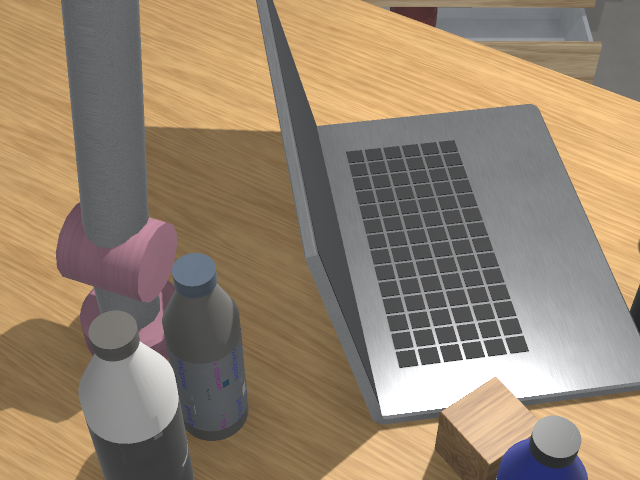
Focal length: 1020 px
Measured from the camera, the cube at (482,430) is 75.9 cm away.
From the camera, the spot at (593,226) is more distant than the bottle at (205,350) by 24.6 cm.
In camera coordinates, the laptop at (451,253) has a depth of 93.1 cm.
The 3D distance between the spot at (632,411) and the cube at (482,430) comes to 15.4 cm.
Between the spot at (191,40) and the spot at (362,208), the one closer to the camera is the spot at (362,208).
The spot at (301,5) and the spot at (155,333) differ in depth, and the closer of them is the spot at (155,333).
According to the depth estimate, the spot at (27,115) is 107.6 cm from the camera.
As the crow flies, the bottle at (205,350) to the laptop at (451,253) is 29.6 cm.
